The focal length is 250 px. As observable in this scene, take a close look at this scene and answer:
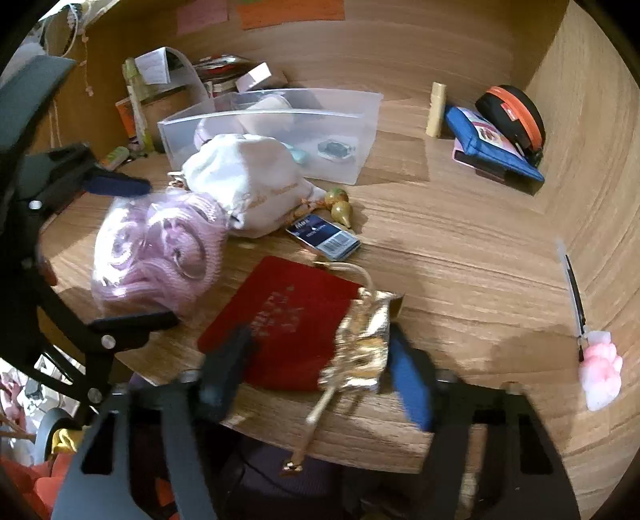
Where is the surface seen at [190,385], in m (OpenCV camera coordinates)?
(-0.041, 0.039, 0.066)

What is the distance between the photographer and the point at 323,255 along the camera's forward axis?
162 mm

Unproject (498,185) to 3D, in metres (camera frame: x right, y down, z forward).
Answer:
(0.240, -0.106, 0.249)

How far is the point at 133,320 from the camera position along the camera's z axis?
97 mm

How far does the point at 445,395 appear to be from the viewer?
6.5 centimetres

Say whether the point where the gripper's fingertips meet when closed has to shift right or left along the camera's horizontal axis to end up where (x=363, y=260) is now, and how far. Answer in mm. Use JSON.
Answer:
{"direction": "right", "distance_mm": 30}

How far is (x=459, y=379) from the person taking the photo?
0.071 m

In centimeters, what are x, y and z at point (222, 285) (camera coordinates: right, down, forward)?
(-6.1, 1.2, 15.2)

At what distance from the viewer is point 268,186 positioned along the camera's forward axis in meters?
0.161

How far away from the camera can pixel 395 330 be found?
10.4 centimetres

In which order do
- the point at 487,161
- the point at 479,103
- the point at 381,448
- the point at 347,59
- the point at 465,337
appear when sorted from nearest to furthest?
the point at 381,448, the point at 465,337, the point at 487,161, the point at 479,103, the point at 347,59

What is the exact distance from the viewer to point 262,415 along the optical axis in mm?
98

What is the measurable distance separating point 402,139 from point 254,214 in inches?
11.78

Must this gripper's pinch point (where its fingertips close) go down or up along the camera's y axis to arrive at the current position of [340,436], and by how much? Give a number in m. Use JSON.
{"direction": "down", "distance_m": 0.039}

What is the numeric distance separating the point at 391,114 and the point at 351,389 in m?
0.464

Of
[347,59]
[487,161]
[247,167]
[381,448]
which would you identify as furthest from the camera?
[347,59]

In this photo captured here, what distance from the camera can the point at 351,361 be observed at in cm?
10.4

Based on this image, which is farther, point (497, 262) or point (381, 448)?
point (497, 262)

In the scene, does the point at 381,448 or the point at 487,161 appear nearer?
the point at 381,448

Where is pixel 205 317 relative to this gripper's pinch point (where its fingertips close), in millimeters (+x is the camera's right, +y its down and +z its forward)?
(-68, -6, 6)

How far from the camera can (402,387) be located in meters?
0.084

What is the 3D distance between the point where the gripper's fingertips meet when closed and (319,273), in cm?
3.6

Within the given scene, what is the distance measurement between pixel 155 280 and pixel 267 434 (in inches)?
3.97

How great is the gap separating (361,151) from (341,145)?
0.021 m

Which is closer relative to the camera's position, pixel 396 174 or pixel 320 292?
pixel 320 292

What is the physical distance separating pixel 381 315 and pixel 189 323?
0.358 ft

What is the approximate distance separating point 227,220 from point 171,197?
1.87 inches
